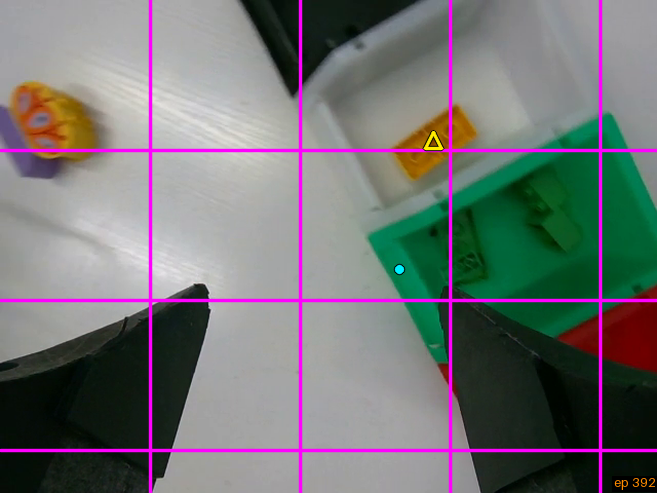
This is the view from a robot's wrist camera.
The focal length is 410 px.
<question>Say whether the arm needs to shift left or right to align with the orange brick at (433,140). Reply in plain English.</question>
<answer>The answer is right.</answer>
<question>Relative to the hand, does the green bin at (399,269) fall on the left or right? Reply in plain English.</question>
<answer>right</answer>
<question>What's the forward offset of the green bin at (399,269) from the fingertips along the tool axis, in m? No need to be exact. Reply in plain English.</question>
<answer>Roughly 0.11 meters ahead of the tips.</answer>
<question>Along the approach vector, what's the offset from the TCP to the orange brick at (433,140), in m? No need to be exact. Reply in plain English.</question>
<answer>0.19 meters or so.</answer>
